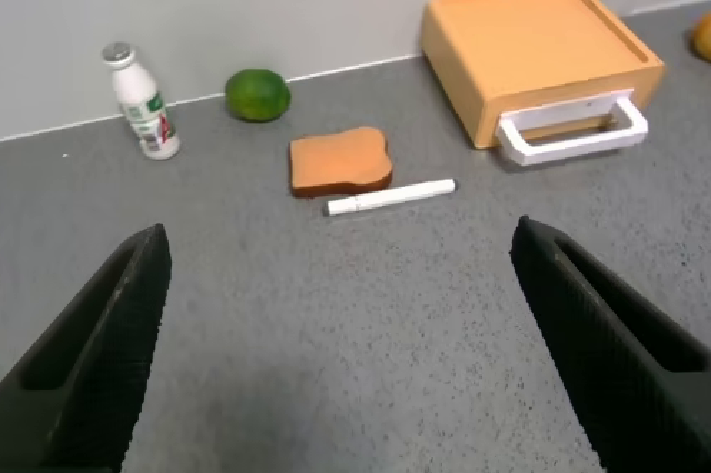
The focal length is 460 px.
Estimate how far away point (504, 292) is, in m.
0.445
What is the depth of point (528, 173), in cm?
52.1
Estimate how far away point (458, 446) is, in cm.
37.5
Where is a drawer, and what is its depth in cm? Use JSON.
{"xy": [544, 66], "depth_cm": 51.0}
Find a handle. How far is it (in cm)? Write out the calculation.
Location: (614, 105)
Endpoints: (501, 142), (641, 115)
Apparent size = sqrt((641 - 501)^2 + (142 - 115)^2) = 143 px
Real size ≈ 15.2 cm
Depth = focal length * real size / apparent size = 460 * 15.2 / 143 = 48.9 cm
